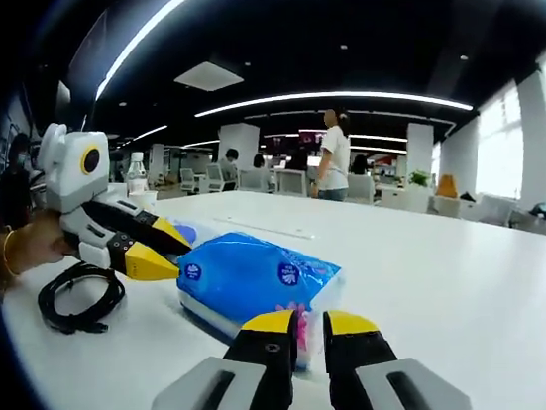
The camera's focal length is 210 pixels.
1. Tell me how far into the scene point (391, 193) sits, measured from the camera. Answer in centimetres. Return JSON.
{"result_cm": 299.9}
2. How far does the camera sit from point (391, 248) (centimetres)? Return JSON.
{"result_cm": 35.8}
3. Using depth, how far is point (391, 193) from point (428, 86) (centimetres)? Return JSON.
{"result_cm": 240.9}
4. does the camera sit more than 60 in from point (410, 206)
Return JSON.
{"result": true}
